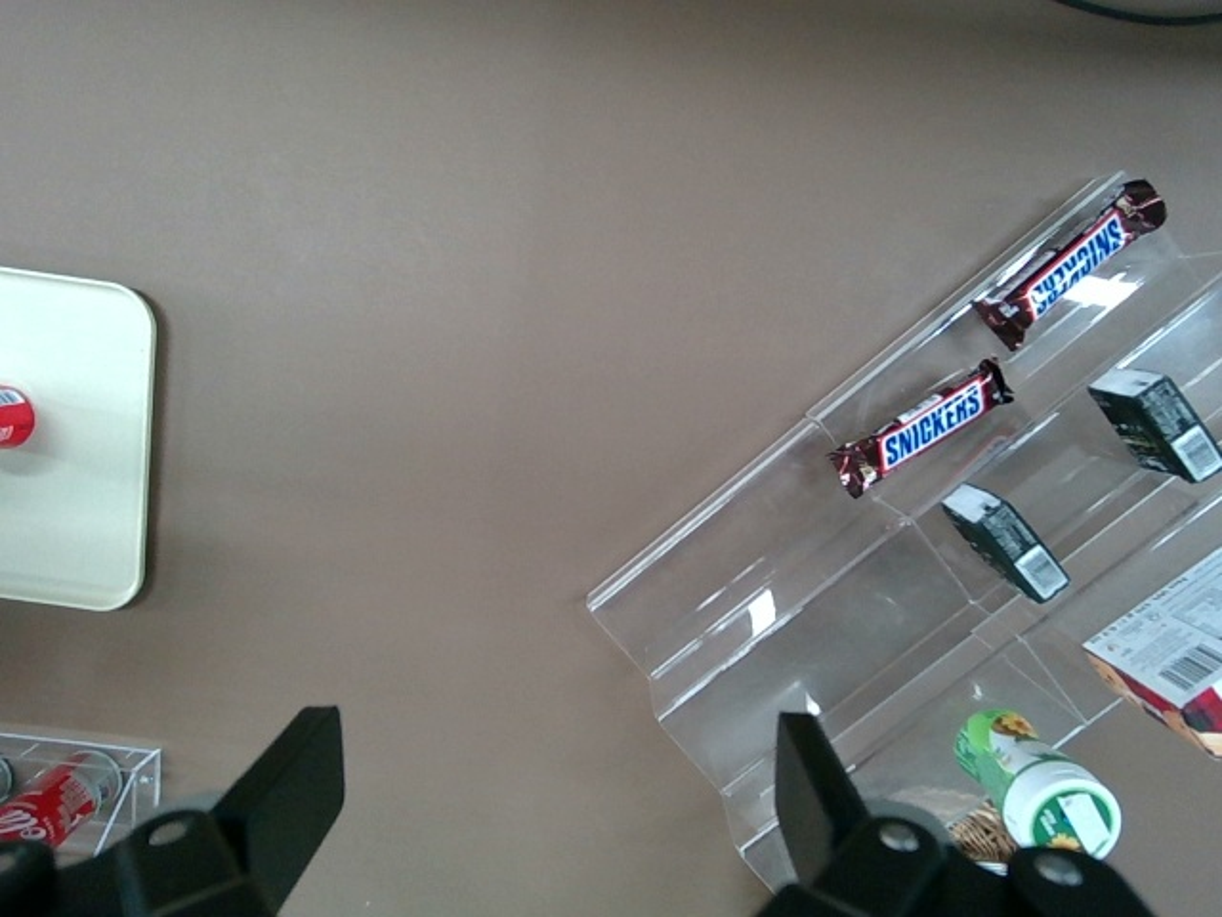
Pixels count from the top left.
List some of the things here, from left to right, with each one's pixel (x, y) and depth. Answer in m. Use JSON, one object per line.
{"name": "clear plastic display rack", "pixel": [871, 616], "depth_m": 0.615}
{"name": "chocolate candy bar", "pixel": [959, 404], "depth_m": 0.527}
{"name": "small black box", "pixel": [991, 526], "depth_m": 0.463}

